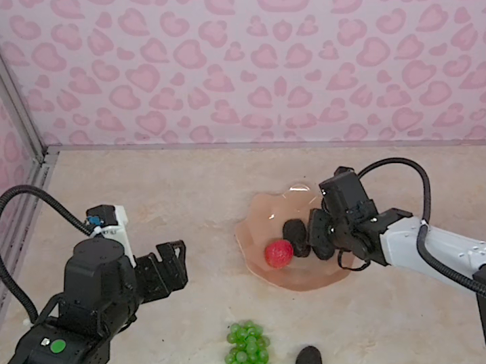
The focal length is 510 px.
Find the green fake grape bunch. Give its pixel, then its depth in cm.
(249, 360), 85.0 cm
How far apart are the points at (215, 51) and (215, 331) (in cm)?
57.3
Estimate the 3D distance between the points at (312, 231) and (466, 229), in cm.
39.2
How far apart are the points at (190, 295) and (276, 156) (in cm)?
40.4
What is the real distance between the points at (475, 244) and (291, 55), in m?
0.62
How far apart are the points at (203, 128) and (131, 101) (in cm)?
18.1
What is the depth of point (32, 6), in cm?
98.7
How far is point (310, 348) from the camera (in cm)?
88.8
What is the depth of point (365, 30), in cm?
103.8
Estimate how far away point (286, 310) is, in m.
0.96
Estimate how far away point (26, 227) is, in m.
1.12
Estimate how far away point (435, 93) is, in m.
1.16
